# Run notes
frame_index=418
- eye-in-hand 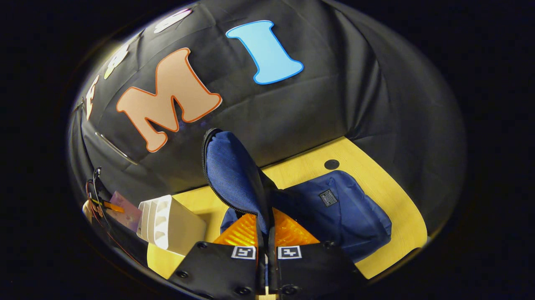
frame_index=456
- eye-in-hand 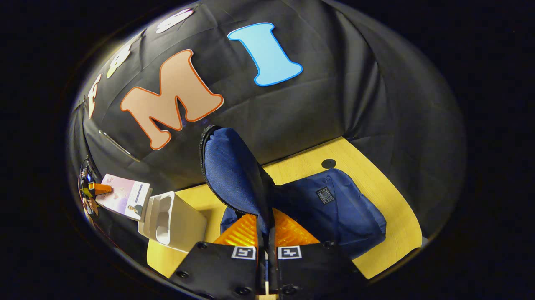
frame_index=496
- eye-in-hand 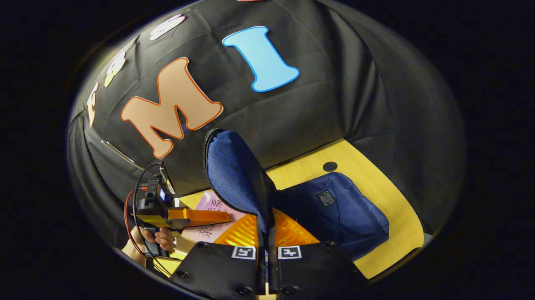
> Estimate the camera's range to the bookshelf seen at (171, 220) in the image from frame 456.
Somewhere near 0.263 m.
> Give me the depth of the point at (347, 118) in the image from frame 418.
It's 0.452 m away.
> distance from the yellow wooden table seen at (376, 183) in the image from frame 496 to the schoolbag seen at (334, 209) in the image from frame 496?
Around 0.181 m.
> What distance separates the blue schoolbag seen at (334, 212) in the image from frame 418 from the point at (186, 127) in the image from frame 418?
About 0.503 m.
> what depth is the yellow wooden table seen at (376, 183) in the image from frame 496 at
Somewhere near 0.295 m.
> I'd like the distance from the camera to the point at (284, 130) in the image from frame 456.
It's about 0.469 m away.
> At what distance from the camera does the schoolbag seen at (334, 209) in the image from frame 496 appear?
The schoolbag seen at (334, 209) in the image from frame 496 sits about 0.258 m away.
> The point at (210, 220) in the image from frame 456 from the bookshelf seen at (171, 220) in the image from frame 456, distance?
0.192 m or so.
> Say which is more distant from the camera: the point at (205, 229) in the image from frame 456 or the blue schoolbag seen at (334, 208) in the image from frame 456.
The point at (205, 229) in the image from frame 456 is the farther one.
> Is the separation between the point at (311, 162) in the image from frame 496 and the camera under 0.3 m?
nope
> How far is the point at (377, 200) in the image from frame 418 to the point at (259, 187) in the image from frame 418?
Somewhere around 0.337 m.
